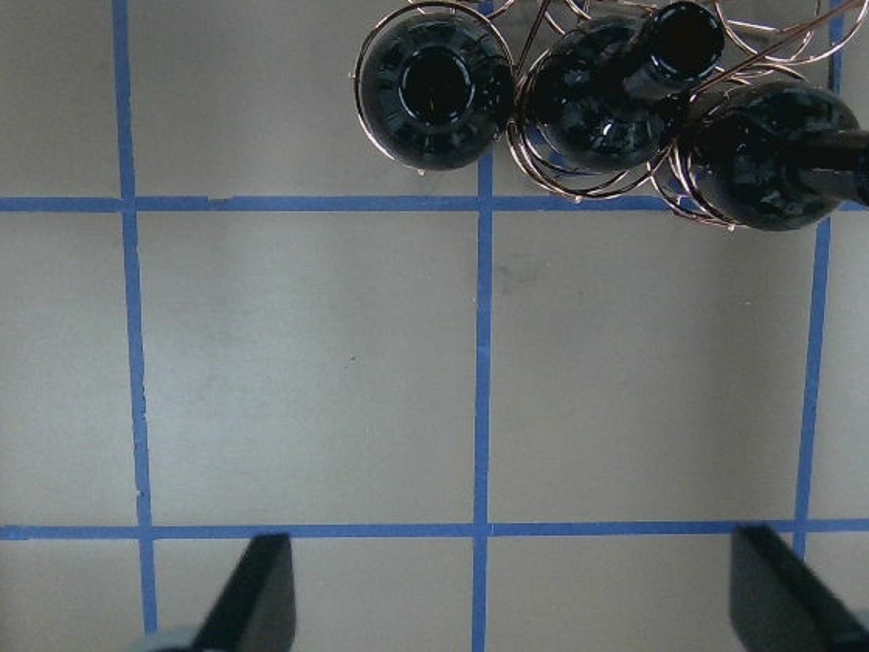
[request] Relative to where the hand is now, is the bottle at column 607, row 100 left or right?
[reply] Right.
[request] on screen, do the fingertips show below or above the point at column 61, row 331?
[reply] Below.
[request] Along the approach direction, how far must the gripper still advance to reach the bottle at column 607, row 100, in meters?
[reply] Around 0.150 m.
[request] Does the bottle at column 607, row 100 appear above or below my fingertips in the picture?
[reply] Above.
